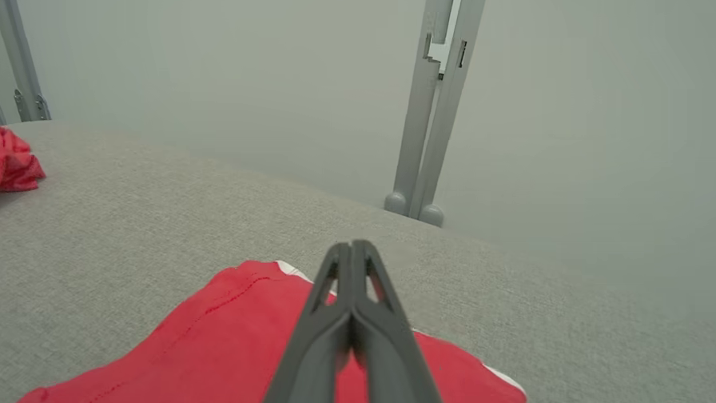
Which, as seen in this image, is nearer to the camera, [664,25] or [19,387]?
[19,387]

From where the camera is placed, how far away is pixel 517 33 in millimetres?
541

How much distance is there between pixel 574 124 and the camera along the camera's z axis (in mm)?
557

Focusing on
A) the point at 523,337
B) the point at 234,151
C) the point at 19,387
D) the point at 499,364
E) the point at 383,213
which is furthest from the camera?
the point at 234,151

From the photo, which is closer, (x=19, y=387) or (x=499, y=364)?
(x=19, y=387)

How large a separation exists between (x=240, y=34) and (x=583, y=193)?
2.038 ft

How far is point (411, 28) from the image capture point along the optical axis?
0.60m

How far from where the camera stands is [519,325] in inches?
10.86

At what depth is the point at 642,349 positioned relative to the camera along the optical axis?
0.897 ft

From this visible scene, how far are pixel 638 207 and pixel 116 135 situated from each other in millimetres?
719

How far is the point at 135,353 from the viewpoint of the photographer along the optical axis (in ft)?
0.55

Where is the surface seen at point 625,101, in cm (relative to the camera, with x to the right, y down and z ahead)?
(34.2, -12.8, 52.3)

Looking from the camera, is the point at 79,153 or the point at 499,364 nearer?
the point at 499,364

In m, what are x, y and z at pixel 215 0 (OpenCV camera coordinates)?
(-0.253, -0.358, 0.702)

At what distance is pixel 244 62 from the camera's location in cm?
72.9

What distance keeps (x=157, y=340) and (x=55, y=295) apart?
4.85 inches

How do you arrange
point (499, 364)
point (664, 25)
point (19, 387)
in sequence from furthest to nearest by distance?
point (664, 25) → point (499, 364) → point (19, 387)

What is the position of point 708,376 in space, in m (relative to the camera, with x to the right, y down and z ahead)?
(0.233, 0.116, 0.259)

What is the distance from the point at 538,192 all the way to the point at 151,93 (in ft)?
2.61

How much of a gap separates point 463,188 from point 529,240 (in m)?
0.13

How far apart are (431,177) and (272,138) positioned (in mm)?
320

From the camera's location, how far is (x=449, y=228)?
0.70 meters

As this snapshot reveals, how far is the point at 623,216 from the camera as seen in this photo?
577 millimetres
